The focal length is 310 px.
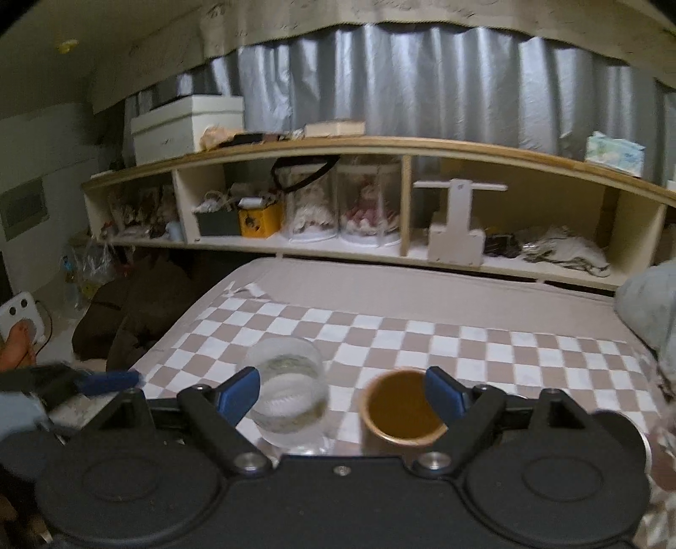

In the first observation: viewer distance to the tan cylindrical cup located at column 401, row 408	237 mm
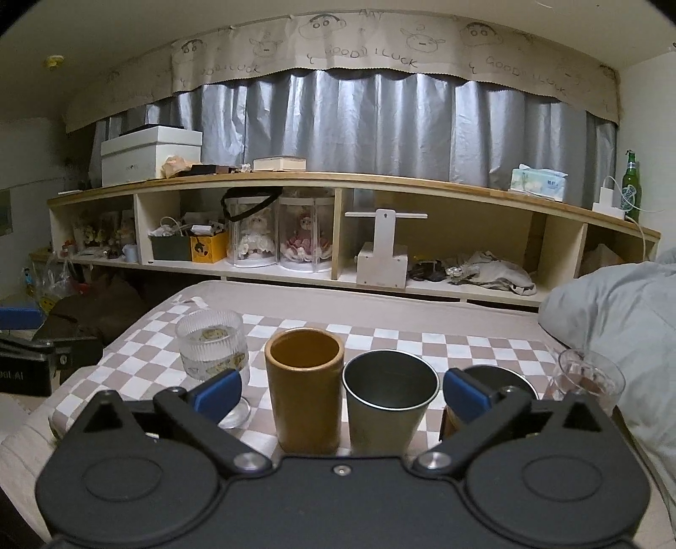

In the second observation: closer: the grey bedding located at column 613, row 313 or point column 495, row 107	the grey bedding located at column 613, row 313
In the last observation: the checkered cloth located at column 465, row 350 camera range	474 mm
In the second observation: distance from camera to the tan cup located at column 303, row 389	249 mm
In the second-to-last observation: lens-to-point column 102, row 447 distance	48 mm
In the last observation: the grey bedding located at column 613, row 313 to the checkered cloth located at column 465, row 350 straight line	369 mm
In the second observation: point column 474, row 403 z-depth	94 mm
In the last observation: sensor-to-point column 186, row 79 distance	955 mm
